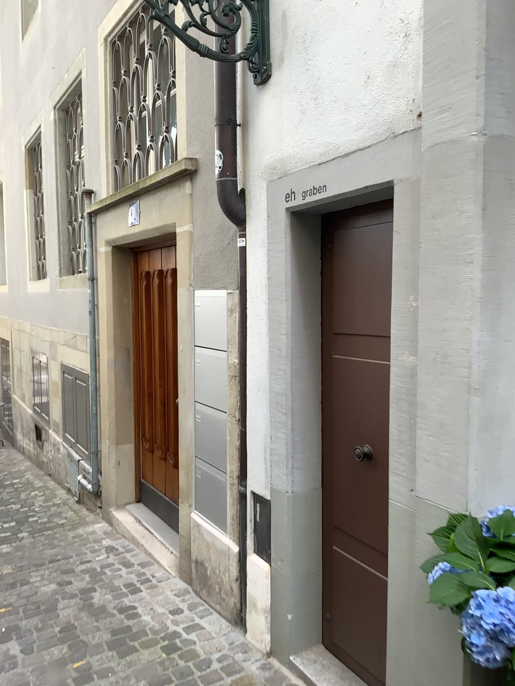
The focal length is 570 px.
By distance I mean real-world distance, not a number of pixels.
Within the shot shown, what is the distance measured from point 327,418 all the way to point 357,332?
448 millimetres

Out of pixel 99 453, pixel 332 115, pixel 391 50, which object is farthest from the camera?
pixel 99 453

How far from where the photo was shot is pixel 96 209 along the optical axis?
4711 millimetres

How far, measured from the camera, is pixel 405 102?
175 cm

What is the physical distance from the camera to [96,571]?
3.75 metres

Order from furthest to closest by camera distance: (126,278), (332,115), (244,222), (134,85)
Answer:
(126,278)
(134,85)
(244,222)
(332,115)

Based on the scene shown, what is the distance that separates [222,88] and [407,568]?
206 cm

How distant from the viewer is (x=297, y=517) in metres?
2.49

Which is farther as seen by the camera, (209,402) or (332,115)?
(209,402)

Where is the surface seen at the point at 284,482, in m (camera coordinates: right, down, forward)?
(0.11, 0.61, 2.46)

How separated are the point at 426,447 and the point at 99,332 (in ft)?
11.5

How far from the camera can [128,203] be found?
401 cm

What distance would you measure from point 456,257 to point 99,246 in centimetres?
354

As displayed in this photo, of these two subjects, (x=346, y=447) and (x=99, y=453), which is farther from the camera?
(x=99, y=453)

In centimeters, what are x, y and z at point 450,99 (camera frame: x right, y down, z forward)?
(53, -67, 159)

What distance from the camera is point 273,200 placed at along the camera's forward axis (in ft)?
7.91

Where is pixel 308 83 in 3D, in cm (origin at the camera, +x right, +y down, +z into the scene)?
(19, -97, 216)

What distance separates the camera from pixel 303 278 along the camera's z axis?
7.95 feet

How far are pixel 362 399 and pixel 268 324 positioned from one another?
1.71 ft

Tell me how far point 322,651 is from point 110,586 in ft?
5.00

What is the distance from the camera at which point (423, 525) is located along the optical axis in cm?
175

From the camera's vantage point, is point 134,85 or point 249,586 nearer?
point 249,586

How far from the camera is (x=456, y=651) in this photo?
166 cm
